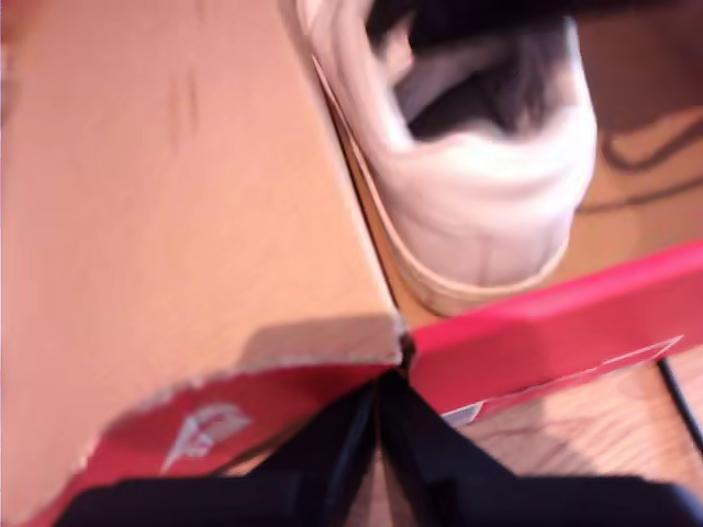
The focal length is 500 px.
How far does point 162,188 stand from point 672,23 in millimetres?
274

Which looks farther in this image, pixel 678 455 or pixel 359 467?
pixel 678 455

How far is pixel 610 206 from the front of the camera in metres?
0.22

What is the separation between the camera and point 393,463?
104mm

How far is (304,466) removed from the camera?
83mm

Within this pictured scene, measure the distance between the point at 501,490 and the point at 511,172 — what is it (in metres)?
0.09

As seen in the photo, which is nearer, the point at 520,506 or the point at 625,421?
the point at 520,506

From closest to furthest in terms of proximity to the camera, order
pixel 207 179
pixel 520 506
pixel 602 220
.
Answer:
pixel 520 506 → pixel 207 179 → pixel 602 220

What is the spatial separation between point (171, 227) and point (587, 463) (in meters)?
0.17

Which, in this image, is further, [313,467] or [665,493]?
[313,467]

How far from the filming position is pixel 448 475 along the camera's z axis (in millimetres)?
78

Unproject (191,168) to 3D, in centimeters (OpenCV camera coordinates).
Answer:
(-5.2, -3.2, 15.2)

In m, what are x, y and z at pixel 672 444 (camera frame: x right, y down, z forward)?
(0.117, 0.065, 0.189)

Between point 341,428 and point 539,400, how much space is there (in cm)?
13.0

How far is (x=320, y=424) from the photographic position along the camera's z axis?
0.10 m

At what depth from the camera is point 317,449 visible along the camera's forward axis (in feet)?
0.29

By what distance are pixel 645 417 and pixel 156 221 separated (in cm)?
19.1

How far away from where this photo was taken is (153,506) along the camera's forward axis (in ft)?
0.18

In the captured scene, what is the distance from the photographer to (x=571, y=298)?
0.10 meters

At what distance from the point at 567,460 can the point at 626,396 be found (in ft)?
0.12

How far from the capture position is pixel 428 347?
9.6 cm

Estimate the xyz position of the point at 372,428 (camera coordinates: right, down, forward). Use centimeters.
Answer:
(0.2, 3.5, 11.3)

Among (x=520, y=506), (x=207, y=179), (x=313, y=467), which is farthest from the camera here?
(x=207, y=179)
